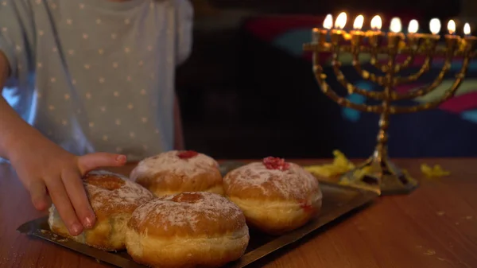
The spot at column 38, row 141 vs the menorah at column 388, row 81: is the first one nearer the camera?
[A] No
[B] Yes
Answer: B
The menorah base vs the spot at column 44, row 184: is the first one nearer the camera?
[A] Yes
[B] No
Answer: B
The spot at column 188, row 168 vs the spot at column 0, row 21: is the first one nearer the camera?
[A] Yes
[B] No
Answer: A
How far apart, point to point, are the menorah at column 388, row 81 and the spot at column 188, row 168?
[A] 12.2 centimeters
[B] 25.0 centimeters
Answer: B
